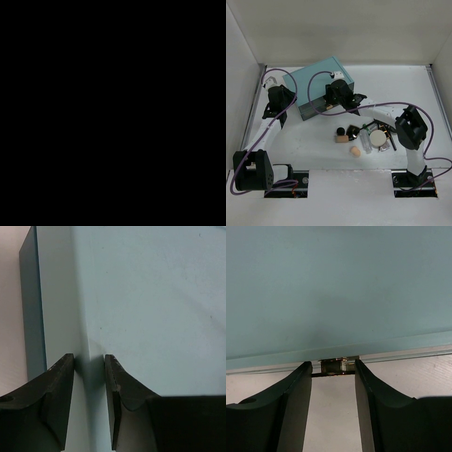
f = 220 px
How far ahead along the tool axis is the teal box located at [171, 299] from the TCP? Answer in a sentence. Counting only the direction the gripper points, the teal box located at [171, 299] is ahead of the jaw tips by 8.4 centimeters.
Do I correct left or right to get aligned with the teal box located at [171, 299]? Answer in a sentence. Relative to the gripper, the teal box located at [171, 299] is on the right.
